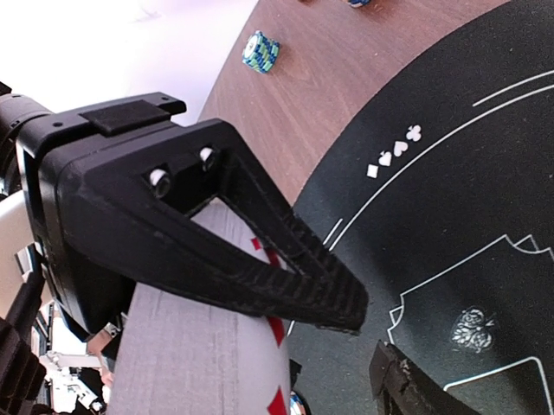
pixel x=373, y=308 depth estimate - 14.3 cm.
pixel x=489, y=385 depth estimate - 8.3 cm.
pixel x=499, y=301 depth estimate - 9.0 cm.
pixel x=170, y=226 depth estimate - 5.7 cm.
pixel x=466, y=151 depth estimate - 11.2 cm.
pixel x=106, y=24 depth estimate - 36.9 cm.
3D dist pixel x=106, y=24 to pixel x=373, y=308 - 54.6 cm.
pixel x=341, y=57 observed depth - 19.7 cm.
